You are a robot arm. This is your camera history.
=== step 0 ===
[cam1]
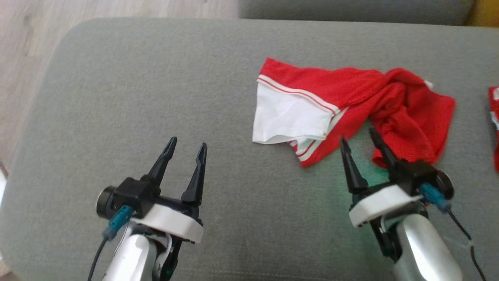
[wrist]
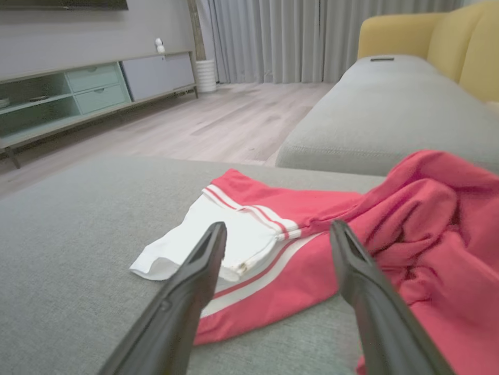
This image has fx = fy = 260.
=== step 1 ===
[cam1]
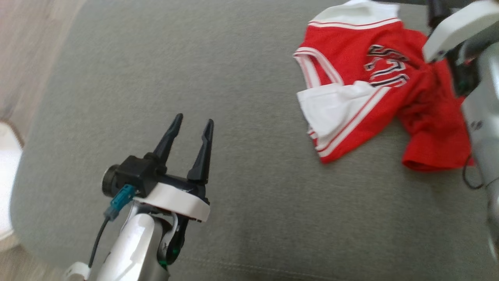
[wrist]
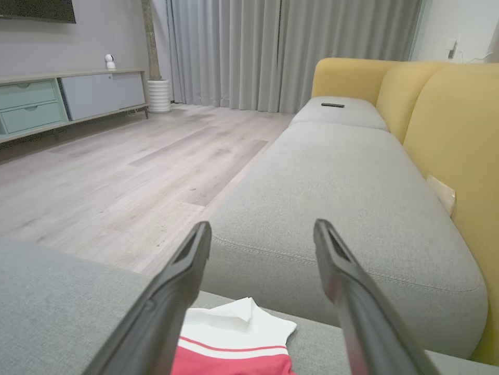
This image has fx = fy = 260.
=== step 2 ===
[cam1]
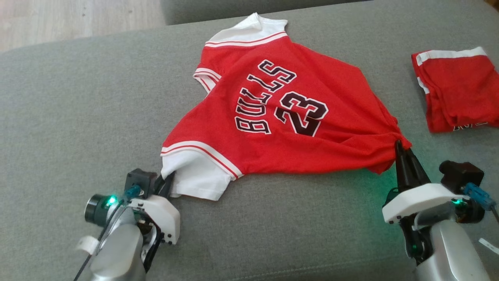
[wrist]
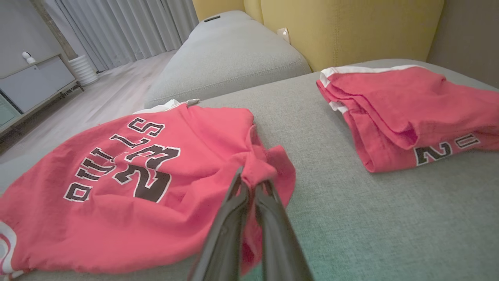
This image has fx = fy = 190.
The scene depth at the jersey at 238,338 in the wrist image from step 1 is 0.9ft.
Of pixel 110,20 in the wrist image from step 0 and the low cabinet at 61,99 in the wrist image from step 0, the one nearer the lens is the low cabinet at 61,99 in the wrist image from step 0.
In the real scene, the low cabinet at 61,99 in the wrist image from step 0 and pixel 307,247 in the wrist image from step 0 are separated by 7.7ft, point to point.
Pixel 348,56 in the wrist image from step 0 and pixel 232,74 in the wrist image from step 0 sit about 5.5ft from each other.
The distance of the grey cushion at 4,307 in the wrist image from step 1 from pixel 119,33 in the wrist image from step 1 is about 10.8ft.
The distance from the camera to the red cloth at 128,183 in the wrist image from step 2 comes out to 0.7ft.
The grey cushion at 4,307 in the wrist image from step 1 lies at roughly 1.0ft from the camera.
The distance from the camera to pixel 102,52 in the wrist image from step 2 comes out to 10.5ft.
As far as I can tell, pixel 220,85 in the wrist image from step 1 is 12.1ft from the camera.
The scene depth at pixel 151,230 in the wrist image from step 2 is 0.5ft.
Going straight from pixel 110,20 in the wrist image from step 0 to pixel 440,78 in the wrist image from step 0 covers 8.9ft.
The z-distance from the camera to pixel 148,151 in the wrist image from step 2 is 0.8ft.
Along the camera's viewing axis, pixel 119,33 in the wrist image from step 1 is 9.3ft out.
